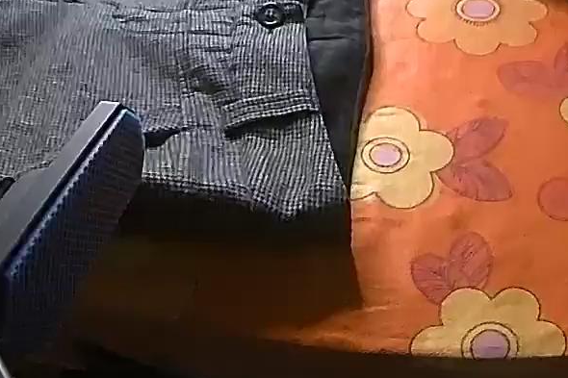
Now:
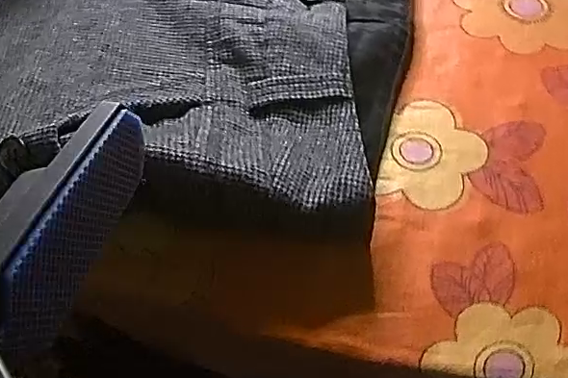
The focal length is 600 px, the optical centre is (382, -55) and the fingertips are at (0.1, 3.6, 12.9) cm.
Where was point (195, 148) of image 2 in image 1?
[178, 171]
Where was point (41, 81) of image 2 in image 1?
[27, 124]
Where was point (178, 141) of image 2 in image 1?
[162, 166]
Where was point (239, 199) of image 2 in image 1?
[222, 216]
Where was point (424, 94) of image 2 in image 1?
[387, 101]
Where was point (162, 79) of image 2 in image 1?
[140, 111]
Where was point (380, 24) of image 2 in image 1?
[340, 40]
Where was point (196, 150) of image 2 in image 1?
[180, 173]
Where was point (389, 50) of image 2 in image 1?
[350, 63]
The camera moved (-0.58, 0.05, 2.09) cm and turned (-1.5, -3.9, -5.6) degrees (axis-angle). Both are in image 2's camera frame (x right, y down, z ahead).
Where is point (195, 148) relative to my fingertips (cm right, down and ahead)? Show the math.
Match in image 1: (178, 171)
Lens distortion: too large to triangulate
Estimated depth ≈ 25.1 cm
Right of the camera ≈ -8.4 cm
Down from the camera ≈ 9.2 cm
Offset = (right, down, depth) - fingertips = (-8.4, 9.2, 25.1) - (0.1, 3.6, 12.9) = (-8.5, 5.6, 12.2) cm
Between the fingers? no
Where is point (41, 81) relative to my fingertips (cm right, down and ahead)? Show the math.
Match in image 1: (27, 124)
Lens distortion: too large to triangulate
Estimated depth ≈ 29.0 cm
Right of the camera ≈ -19.1 cm
Down from the camera ≈ 7.6 cm
Offset = (right, down, depth) - fingertips = (-19.1, 7.6, 29.0) - (0.1, 3.6, 12.9) = (-19.2, 4.0, 16.1) cm
Between the fingers? no
